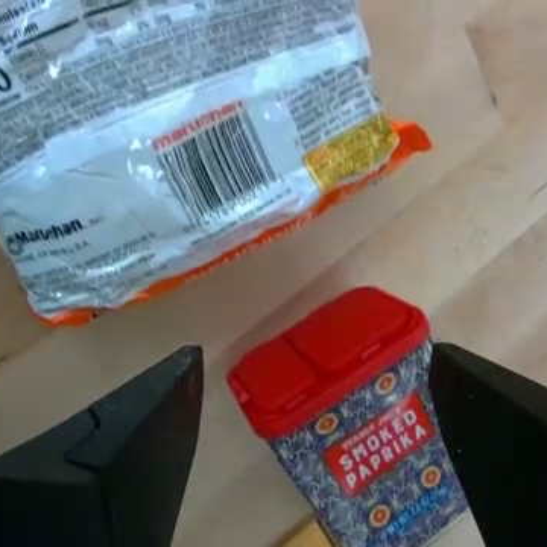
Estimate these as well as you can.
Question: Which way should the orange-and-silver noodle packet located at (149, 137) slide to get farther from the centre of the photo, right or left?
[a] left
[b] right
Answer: [a]

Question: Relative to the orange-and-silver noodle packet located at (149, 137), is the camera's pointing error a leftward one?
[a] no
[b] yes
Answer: [a]

